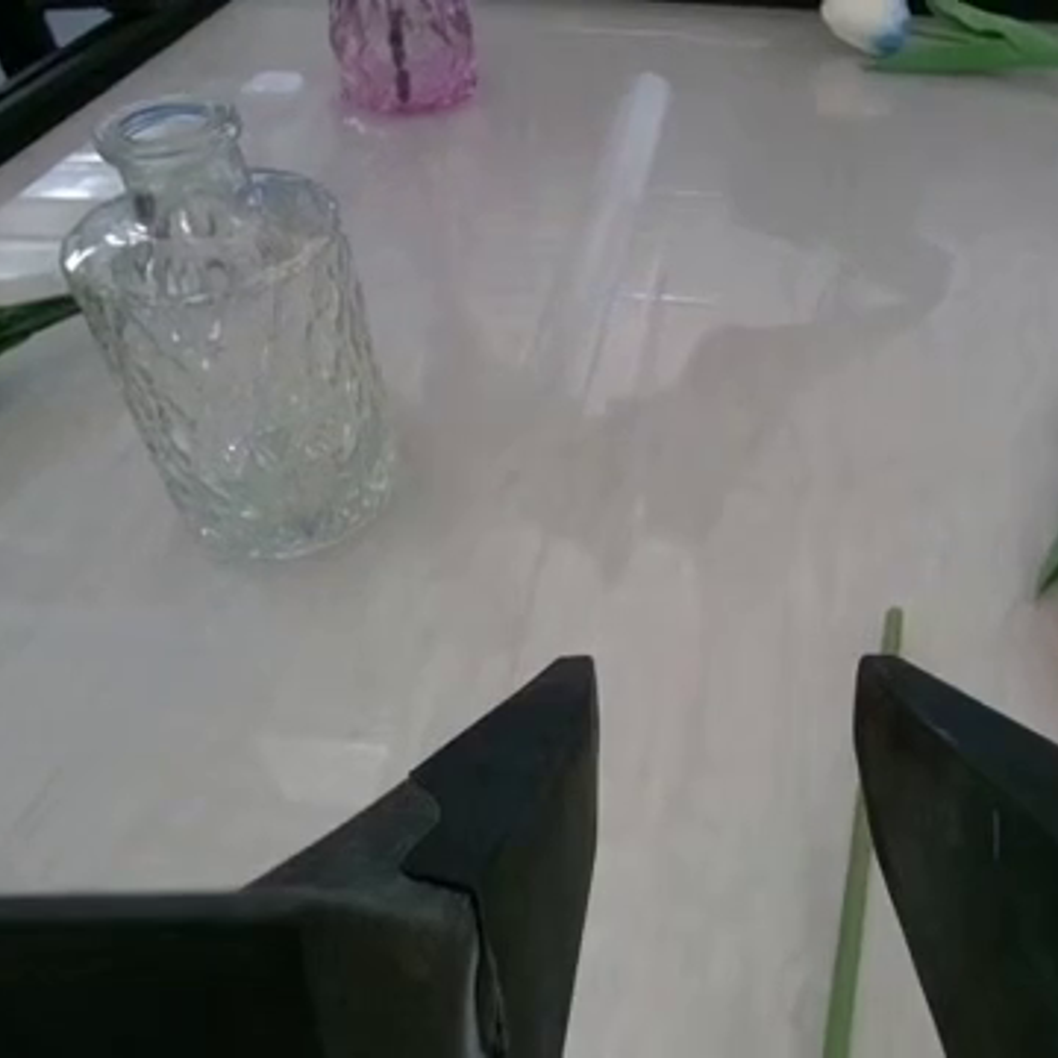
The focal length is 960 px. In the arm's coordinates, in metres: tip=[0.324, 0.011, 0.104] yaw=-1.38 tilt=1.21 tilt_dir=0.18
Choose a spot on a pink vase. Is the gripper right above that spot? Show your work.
Pink vase: at (383, 86)
Going straight down, the gripper lands at: (686, 1054)
Gap right in the image ≈ -0.130 m
Gap up in the image ≈ 0.414 m
Image right, in the arm's axes = (cos(yaw), sin(yaw)) = (cos(-1.38), sin(-1.38)) = (0.190, -0.982)
Image up, in the arm's axes = (-sin(yaw), cos(yaw)) = (0.982, 0.190)
Move = gap right × image right + gap up × image up = -0.130 × (0.190, -0.982) + 0.414 × (0.982, 0.190) = (0.382, 0.206) m
Target = tip + move = (0.324, 0.011) + (0.382, 0.206) = (0.706, 0.217) m
Distance to move = √(0.382² + 0.206²) = 0.434 m
Lined up (within 0.02 m)? 0.434 ≥ 0.02, so no
